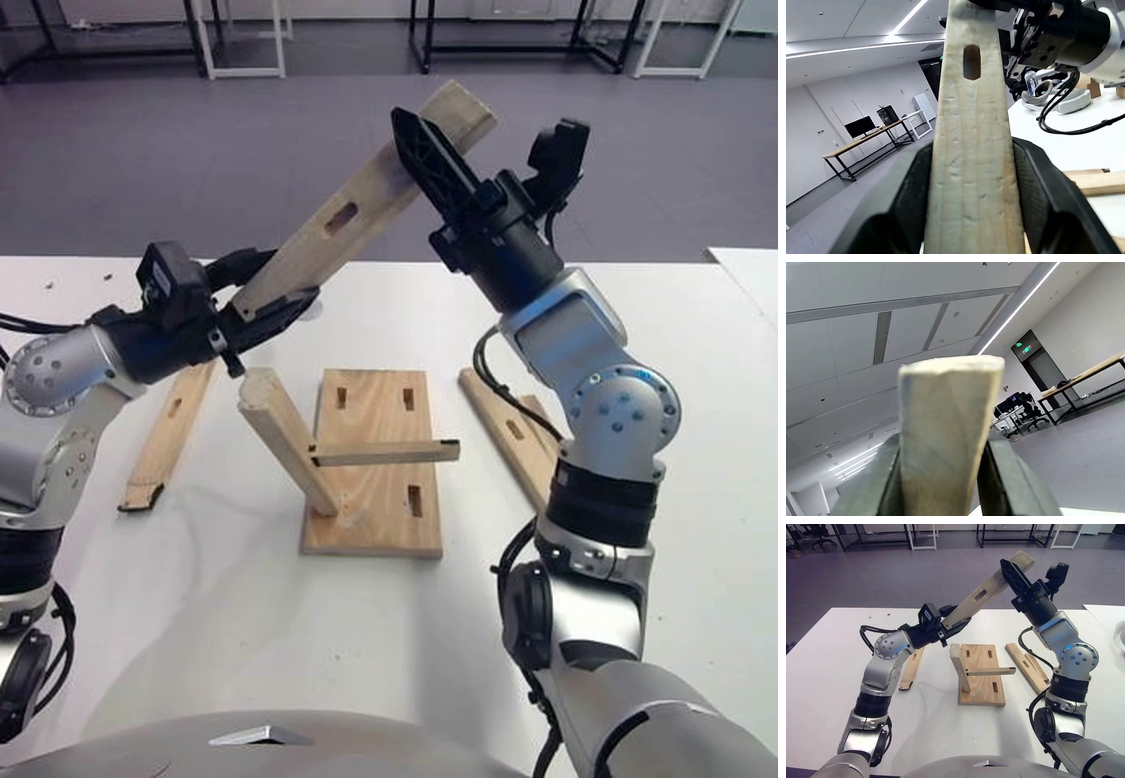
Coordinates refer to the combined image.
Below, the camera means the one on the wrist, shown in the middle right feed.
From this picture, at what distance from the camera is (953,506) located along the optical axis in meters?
0.064

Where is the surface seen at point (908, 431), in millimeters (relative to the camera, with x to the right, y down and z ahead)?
(-15, 14, 60)

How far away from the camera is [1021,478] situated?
0.191ft

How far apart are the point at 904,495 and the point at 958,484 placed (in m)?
0.019

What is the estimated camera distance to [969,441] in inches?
2.36

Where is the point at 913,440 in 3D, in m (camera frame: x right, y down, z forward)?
(-0.013, 0.017, 0.060)

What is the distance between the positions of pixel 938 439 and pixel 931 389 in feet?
0.054

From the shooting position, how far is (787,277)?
1.414 m

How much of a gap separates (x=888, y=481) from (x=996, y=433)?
43 millimetres

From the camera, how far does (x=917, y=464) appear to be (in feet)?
0.198

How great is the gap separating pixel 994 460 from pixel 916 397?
0.112 feet

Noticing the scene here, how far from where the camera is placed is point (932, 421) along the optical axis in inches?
2.33

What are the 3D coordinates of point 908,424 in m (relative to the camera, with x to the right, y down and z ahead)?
(-0.015, 0.012, 0.060)

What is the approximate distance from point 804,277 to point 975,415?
6.538 feet

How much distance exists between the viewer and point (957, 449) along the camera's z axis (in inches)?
2.38

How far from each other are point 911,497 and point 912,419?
1.06 inches

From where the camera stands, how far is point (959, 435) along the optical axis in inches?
2.35

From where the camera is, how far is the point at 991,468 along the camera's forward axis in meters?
0.062
